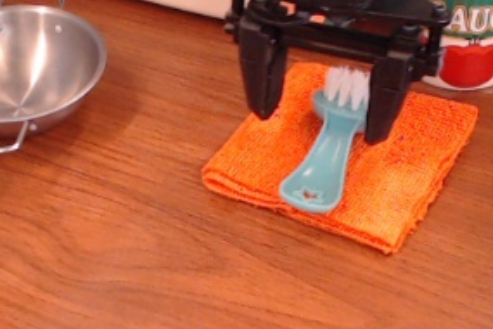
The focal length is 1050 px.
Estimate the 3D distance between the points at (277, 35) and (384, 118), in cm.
6.2
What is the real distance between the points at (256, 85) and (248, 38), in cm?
2.4
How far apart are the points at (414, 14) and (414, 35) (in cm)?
1.1
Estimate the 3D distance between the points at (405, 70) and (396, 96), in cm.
1.4
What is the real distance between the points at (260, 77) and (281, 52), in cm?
2.1
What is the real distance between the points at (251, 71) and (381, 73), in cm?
6.2
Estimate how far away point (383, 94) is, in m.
0.469
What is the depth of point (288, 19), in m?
0.481
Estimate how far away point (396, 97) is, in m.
0.468
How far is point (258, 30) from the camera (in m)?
0.472
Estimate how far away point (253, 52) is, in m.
0.481
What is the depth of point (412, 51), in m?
0.455
